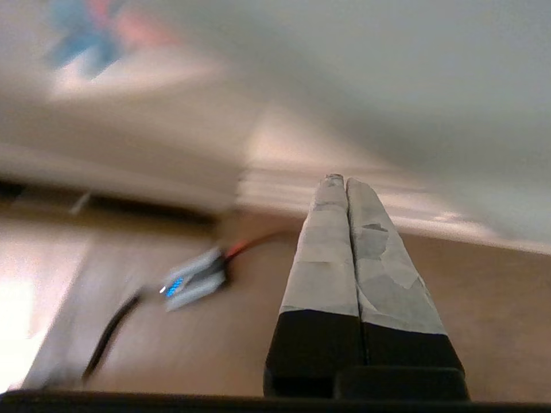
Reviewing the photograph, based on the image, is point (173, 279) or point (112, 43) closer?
point (112, 43)

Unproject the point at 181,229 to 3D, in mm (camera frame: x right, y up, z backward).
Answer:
(-252, -63, -1036)

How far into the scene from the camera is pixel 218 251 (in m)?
1.13

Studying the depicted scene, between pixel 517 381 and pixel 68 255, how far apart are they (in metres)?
1.73

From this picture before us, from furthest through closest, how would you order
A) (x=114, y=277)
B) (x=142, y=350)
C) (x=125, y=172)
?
(x=114, y=277) → (x=142, y=350) → (x=125, y=172)

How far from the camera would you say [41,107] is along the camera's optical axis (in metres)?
0.62

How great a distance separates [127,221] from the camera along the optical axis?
91.0 centimetres

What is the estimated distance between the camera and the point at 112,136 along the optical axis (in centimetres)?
71.2

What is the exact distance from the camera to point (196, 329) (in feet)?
3.72

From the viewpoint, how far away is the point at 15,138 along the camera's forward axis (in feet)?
2.00

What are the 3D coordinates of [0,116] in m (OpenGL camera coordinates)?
(-0.410, 0.136, -0.591)

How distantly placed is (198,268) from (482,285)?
752 millimetres

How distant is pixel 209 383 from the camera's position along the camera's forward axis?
1.07 metres

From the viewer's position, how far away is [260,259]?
1029mm

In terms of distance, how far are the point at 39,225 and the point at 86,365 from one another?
930mm

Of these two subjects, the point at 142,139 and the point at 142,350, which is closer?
the point at 142,139

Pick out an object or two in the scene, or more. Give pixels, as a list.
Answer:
- door panel (485, 86)

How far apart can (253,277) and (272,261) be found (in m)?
0.08
